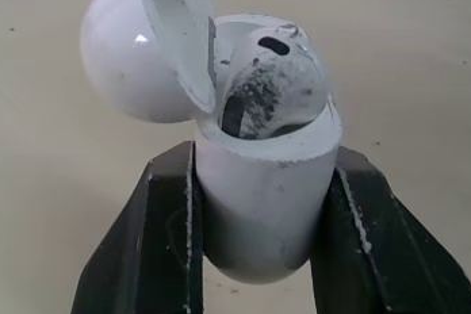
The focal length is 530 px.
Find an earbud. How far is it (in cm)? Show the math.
Pixel: (276, 91)
Edges: (274, 27), (274, 136)
Size in pixels = 136 - 27 = 109 px
Physical size ~ 1.5 cm
Distance = focal length * physical size / size in pixels = 530 * 1.5 / 109 = 7.3 cm
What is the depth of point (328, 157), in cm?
7.0
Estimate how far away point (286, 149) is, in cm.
6.7
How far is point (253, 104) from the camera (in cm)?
6.9
